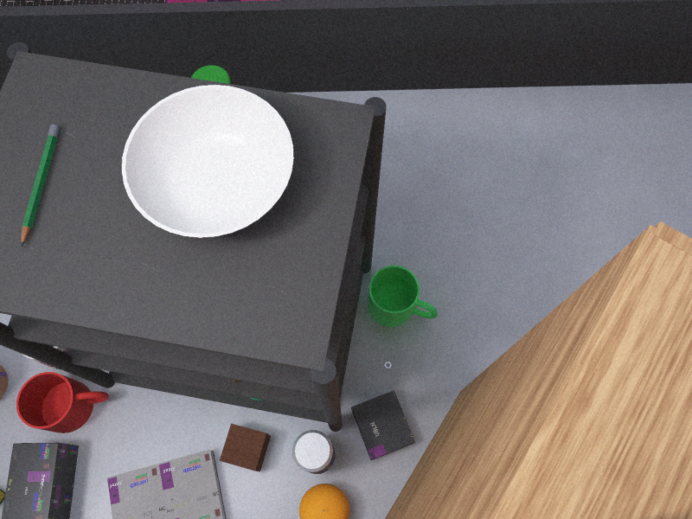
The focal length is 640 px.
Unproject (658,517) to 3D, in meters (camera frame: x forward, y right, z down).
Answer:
(0.308, 0.151, 0.125)

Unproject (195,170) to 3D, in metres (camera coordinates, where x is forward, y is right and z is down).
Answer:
(0.580, -0.138, -0.081)

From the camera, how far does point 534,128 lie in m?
1.136

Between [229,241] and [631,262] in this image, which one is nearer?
[631,262]

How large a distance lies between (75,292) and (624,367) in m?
0.434

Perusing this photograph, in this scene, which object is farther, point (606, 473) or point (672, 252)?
point (672, 252)

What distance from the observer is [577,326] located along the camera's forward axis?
0.389m

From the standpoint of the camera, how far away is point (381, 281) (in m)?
1.017

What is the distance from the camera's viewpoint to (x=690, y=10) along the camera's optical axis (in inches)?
43.07

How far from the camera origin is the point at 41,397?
3.175 ft

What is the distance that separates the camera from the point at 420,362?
996mm

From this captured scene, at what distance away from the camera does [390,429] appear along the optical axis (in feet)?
3.063

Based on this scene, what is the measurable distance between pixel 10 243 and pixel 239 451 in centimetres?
46.8

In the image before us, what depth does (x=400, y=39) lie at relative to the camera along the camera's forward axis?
1.147 m

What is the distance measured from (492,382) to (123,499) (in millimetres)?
581

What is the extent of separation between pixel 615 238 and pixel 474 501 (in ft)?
2.644
